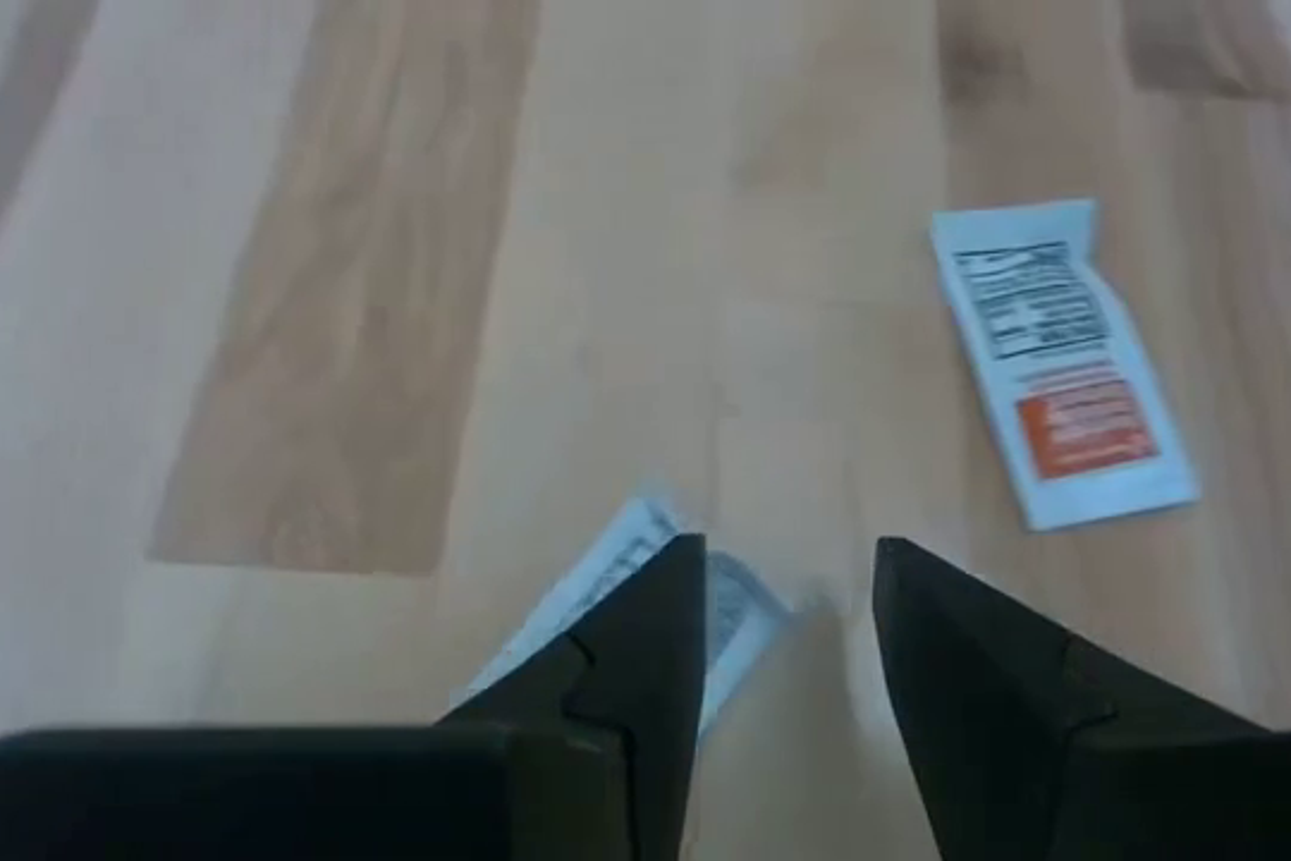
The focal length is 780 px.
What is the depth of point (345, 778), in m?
0.04
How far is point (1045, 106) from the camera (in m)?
0.17
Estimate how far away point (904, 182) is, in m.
0.16
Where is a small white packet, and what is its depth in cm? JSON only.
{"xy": [1096, 458], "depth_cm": 13.7}
